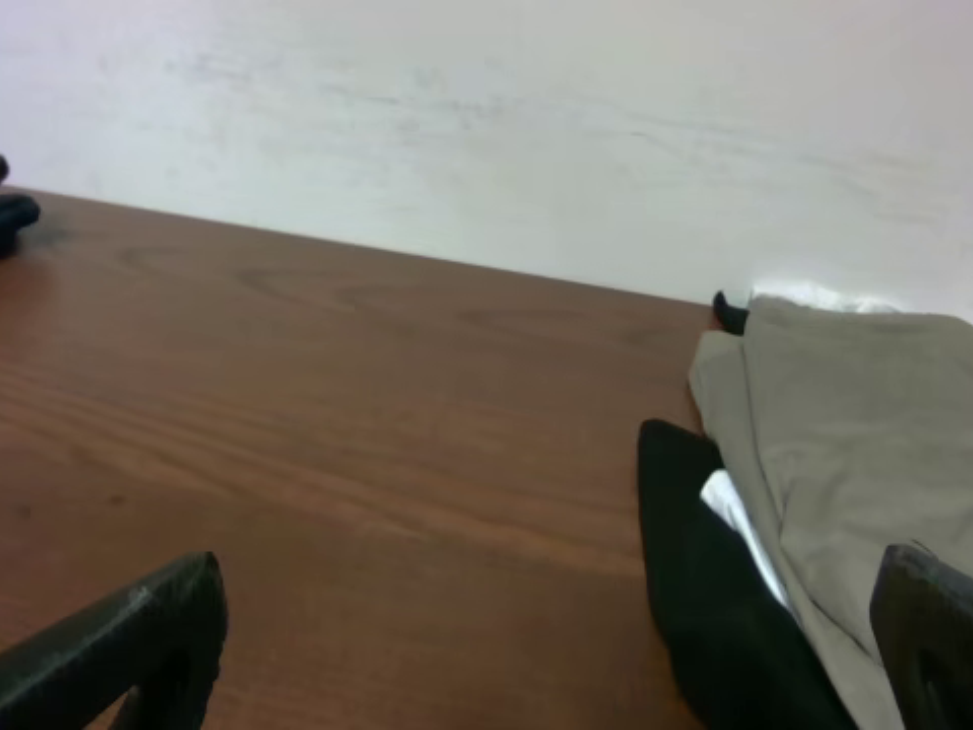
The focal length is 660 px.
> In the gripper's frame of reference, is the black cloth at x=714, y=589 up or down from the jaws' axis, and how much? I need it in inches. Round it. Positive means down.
6
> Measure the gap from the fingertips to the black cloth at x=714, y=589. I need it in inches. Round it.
10
